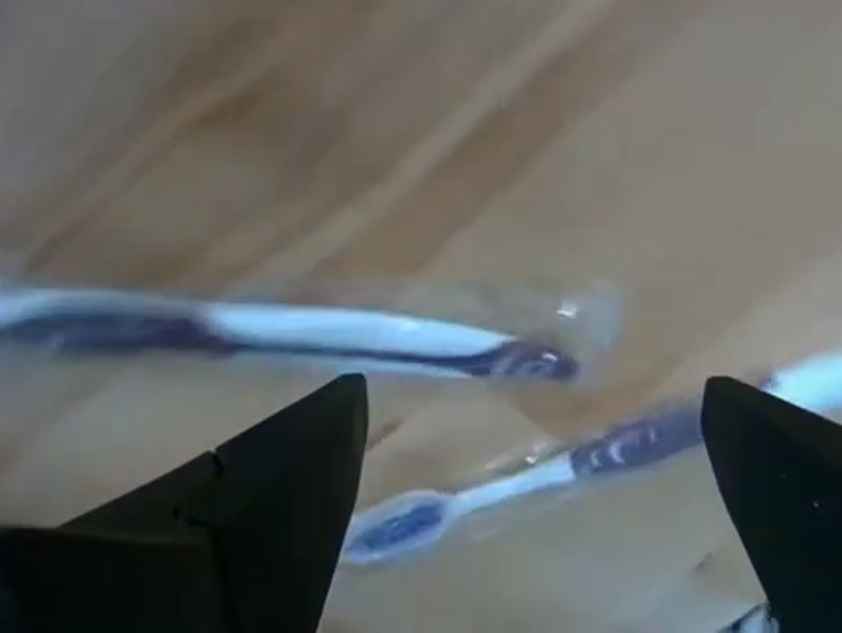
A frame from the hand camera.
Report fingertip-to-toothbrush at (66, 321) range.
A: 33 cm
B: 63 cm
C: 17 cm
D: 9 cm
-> D
